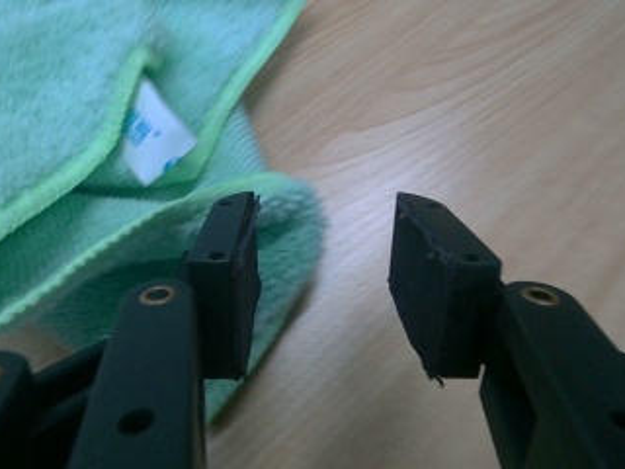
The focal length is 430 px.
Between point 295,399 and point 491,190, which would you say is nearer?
point 295,399

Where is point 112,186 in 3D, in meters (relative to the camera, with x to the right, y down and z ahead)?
(-0.064, -0.015, 0.133)

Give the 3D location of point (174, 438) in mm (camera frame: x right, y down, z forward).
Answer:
(-15, 23, 47)

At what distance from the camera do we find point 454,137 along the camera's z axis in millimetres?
165

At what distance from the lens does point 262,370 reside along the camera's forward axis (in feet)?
0.407

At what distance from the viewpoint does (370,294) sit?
136 millimetres

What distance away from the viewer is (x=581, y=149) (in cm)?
16.6

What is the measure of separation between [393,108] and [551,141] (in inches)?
2.47

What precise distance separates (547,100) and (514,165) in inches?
1.53

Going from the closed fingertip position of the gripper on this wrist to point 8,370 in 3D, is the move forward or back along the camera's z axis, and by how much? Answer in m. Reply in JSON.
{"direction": "back", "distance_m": 0.052}

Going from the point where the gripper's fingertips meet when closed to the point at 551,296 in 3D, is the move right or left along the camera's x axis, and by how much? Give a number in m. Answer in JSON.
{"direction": "right", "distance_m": 0.040}

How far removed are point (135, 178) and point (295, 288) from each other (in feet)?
0.200

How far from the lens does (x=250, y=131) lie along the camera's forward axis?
15.5 cm

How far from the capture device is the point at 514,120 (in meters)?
0.171

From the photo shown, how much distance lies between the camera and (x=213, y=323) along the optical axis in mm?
77

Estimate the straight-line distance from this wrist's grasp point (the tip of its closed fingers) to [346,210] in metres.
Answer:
0.042

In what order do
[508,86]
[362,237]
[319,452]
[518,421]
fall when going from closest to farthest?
[518,421]
[319,452]
[362,237]
[508,86]

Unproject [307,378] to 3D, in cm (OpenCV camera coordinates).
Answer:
(-0.2, 4.2, 12.4)

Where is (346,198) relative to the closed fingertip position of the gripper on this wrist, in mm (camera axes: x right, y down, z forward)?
(11, -8, 42)

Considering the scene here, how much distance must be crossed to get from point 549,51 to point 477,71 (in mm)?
38

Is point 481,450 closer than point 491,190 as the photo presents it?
Yes

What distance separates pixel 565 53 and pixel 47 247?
0.710ft

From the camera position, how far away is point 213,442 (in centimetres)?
11.5

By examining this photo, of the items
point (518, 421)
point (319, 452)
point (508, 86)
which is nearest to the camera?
point (518, 421)

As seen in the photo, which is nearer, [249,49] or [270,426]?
[270,426]

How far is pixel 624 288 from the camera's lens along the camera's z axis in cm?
14.3

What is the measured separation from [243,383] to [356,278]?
4.8 cm
